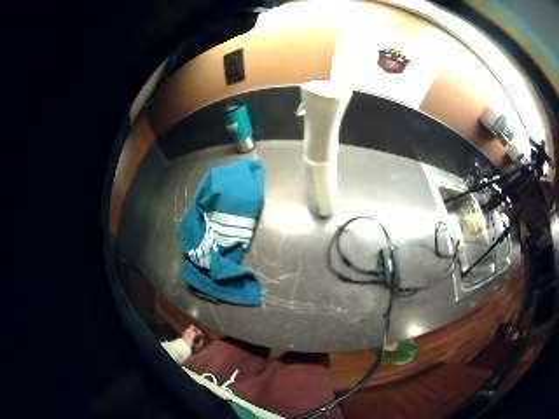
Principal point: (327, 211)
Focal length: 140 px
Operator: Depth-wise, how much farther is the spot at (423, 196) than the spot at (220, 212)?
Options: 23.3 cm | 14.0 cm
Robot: 14.0 cm
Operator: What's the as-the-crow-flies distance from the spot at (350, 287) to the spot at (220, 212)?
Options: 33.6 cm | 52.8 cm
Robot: 33.6 cm
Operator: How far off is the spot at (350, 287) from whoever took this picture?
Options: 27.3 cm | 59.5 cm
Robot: 27.3 cm
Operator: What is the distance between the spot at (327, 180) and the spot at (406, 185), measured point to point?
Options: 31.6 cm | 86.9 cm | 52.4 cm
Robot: 31.6 cm
